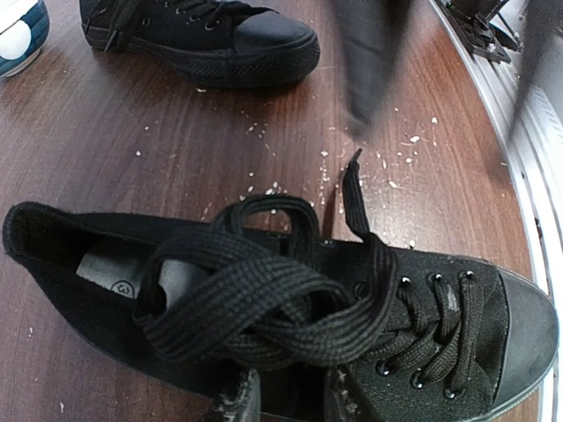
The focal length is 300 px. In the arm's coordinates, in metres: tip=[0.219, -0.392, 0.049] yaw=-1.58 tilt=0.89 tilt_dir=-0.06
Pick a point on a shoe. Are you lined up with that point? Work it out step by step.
Shoe: at (290, 351)
Where the gripper would land, going straight down: (292, 373)
Offset right in the picture ≈ -0.001 m
Offset up in the picture ≈ 0.007 m
Picture right, in the arm's axes = (cos(yaw), sin(yaw)) = (cos(-1.58), sin(-1.58)) = (-0.009, -1.000)
Picture up, in the arm's axes = (-sin(yaw), cos(yaw)) = (1.000, -0.009)
Move = offset right × picture right + offset up × picture up = -0.001 × (-0.009, -1.000) + 0.007 × (1.000, -0.009) = (0.007, 0.001) m
Goal = tip + move = (0.219, -0.392) + (0.007, 0.001) = (0.226, -0.391) m
Distance to move = √(0.007² + 0.001²) = 0.007 m
Lined up (within 0.02 m)? 0.007 < 0.02, so yes
